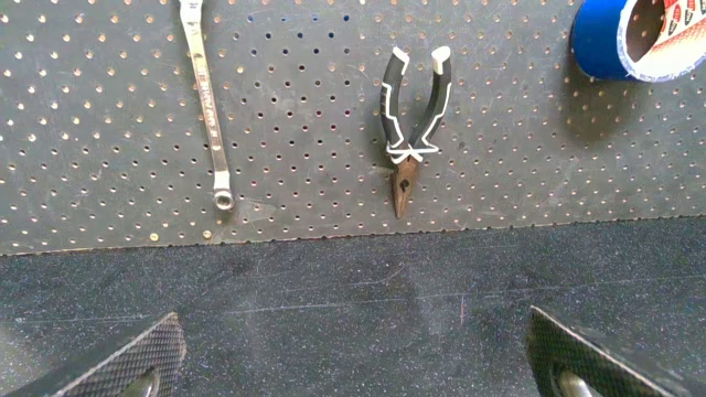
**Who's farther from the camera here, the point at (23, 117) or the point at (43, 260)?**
The point at (43, 260).

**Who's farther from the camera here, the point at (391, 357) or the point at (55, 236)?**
The point at (55, 236).

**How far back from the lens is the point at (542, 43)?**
Around 31.5 cm.

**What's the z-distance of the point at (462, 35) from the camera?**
Around 30.6 cm.

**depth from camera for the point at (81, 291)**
Around 31.0 cm.

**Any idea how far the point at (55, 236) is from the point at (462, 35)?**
Around 42.6 cm.

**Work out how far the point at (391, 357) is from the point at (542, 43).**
Around 29.6 cm.

